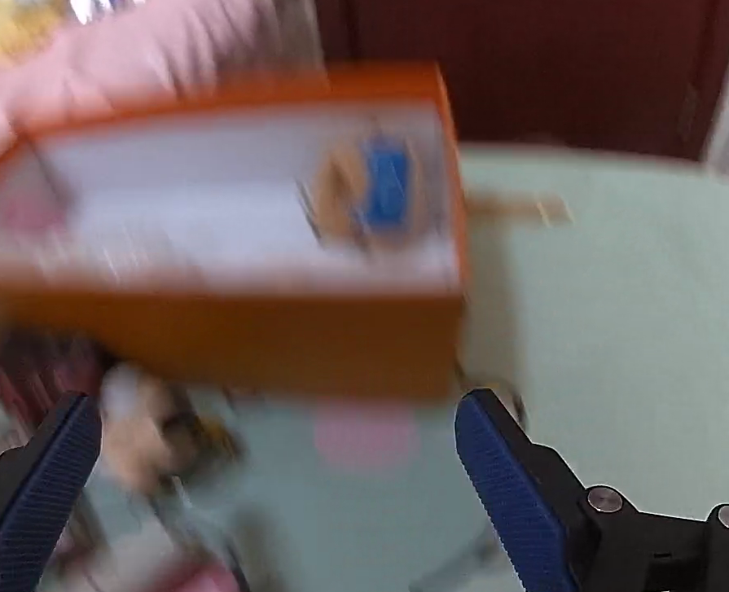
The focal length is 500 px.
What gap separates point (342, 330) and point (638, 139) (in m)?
0.948

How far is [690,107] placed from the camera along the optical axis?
2.463ft

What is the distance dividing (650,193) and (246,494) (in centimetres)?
25.0

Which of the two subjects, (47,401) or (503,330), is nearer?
(47,401)

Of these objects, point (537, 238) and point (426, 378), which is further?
point (537, 238)

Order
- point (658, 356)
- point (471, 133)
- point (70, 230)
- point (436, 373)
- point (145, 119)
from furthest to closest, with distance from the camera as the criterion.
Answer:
point (471, 133) → point (70, 230) → point (145, 119) → point (658, 356) → point (436, 373)

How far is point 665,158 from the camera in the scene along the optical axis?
0.856 m

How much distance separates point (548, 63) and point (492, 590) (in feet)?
2.902

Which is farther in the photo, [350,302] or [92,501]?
[92,501]

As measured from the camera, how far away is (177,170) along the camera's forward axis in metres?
0.254

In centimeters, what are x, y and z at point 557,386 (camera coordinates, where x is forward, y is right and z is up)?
(17.8, 7.3, -3.4)

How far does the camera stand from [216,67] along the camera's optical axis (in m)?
0.592

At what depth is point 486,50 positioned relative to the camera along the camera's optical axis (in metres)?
0.814

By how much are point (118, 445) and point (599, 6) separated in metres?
0.898

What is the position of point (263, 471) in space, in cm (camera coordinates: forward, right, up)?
(16.3, -3.3, -6.1)

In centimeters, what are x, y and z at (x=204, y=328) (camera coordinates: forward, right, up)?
(14.6, -4.8, -1.0)

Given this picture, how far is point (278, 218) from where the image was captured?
9.78 inches

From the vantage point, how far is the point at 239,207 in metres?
0.256

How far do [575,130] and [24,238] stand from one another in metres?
0.935

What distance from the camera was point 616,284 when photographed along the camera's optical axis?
0.208 m

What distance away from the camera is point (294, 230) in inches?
9.50

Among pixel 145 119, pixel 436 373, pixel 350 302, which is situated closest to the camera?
pixel 350 302
